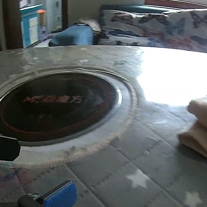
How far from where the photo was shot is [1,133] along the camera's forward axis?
29.0 centimetres

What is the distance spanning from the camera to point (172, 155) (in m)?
0.232

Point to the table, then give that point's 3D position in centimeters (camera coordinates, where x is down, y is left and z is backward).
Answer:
[115,162], at (6.7, -1.2, -23.0)

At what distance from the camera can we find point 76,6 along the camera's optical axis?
80.71 inches

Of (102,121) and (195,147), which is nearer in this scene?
(195,147)

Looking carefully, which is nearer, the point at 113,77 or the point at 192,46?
the point at 113,77

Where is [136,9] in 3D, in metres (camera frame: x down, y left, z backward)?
(-0.928, -0.281, -1.858)

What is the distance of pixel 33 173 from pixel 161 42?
172.7cm

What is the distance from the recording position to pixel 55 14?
14.528 feet

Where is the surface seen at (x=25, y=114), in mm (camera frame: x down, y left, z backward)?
(15, 131, -329)

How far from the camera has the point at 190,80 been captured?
41.5 centimetres

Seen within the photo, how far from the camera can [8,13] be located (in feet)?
7.318

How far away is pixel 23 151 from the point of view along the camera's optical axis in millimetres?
250

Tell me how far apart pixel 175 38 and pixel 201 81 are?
4.840 feet

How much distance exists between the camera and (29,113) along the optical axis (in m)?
0.331

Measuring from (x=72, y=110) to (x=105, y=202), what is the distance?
0.176 meters

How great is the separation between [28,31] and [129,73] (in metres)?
3.287
